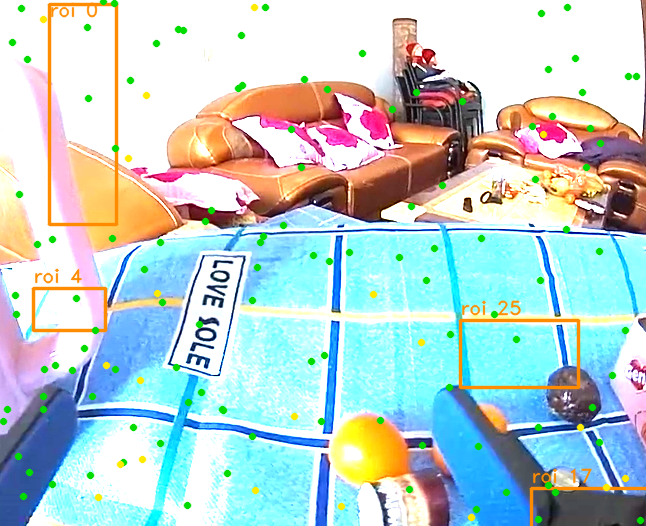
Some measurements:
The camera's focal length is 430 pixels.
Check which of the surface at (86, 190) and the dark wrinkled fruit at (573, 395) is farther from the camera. the surface at (86, 190)
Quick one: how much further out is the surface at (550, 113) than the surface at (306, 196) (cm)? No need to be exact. 128 cm
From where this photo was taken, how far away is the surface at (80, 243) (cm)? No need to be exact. 17 cm
